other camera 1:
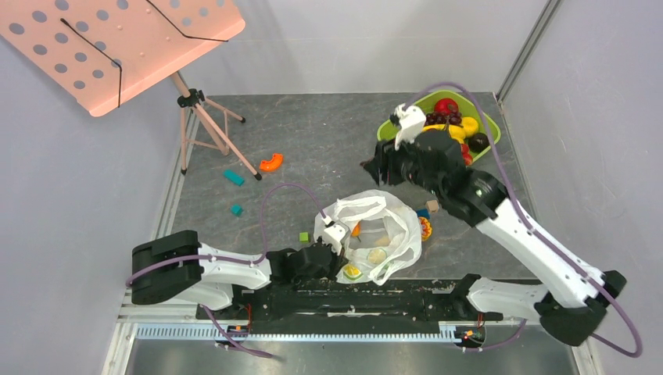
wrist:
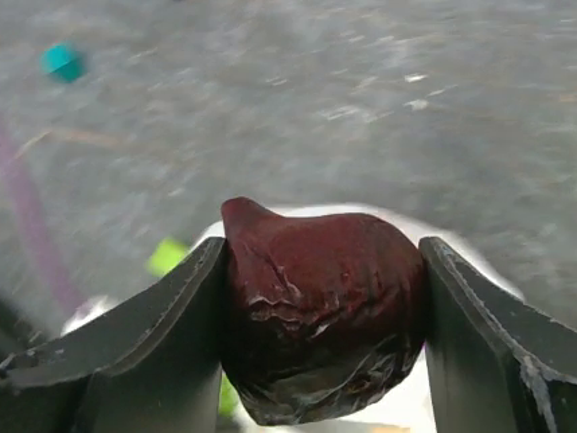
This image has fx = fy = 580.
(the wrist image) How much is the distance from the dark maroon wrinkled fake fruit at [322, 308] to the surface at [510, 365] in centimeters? 5.5
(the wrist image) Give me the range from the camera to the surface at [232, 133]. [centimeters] 51.3
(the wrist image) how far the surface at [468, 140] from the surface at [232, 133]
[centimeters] 20.3
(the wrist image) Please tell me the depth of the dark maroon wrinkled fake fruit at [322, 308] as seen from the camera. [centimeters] 12.2
